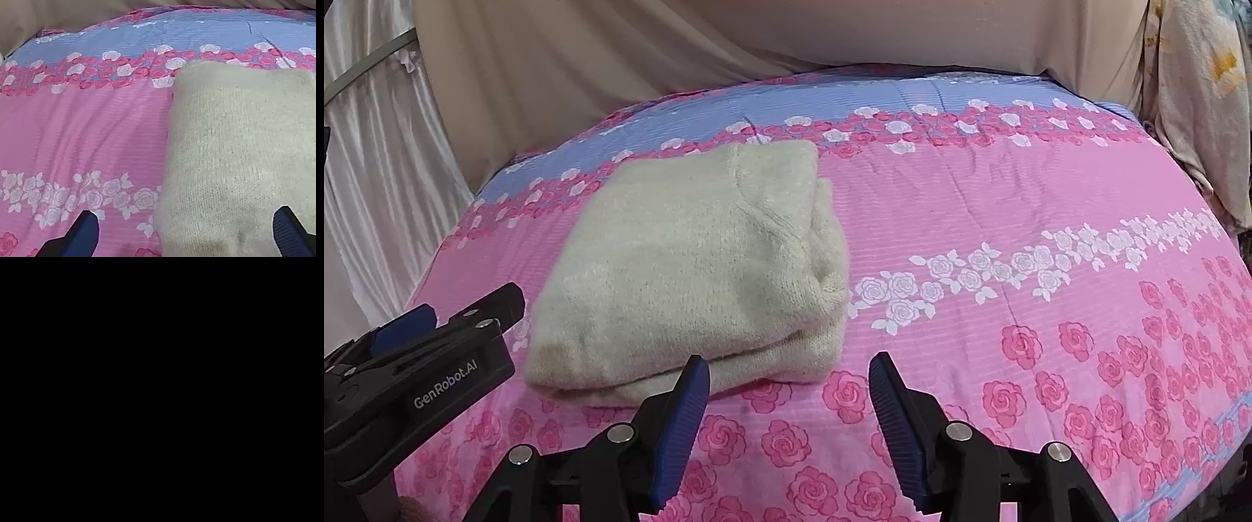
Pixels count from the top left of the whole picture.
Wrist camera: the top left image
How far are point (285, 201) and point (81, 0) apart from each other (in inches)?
27.86

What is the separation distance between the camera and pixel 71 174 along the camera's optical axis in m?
0.319

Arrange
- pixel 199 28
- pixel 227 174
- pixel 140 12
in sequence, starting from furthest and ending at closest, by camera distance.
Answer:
pixel 140 12 > pixel 199 28 > pixel 227 174

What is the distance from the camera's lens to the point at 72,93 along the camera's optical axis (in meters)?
0.447

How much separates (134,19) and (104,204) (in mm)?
568

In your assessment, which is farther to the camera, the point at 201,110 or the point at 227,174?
the point at 201,110

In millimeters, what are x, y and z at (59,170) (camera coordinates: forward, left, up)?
(326, 127, -52)

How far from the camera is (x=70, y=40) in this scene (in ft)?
1.997

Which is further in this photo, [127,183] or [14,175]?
[14,175]

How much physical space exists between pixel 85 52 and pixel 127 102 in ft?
0.720

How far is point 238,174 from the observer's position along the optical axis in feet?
0.623

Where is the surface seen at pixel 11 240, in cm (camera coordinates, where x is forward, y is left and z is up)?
(26.5, 17.6, -12.9)

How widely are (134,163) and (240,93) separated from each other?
0.148 metres

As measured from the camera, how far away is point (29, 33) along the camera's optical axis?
658 mm

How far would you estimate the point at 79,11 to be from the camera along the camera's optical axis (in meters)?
0.693

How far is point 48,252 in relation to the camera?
3.21 inches

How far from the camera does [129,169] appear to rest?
0.314 m
